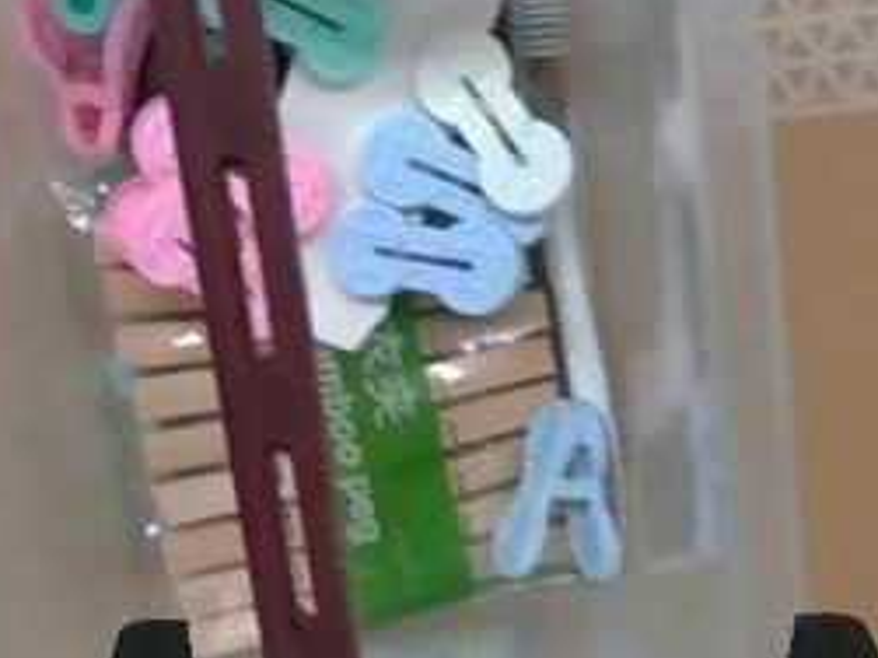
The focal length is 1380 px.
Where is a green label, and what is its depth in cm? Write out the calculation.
Pixel: (407, 544)
Edge pixels: (362, 348), (419, 611)
Span in the image = √((419 − 362)² + (611 − 348)²) = 269 px
Physical span ≈ 8.2 cm
Distance = focal length × physical span / span in the image = 1380 × 8.2 / 269 = 42.1 cm
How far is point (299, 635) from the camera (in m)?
0.261
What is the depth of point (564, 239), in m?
0.392
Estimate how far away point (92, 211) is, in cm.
40.5
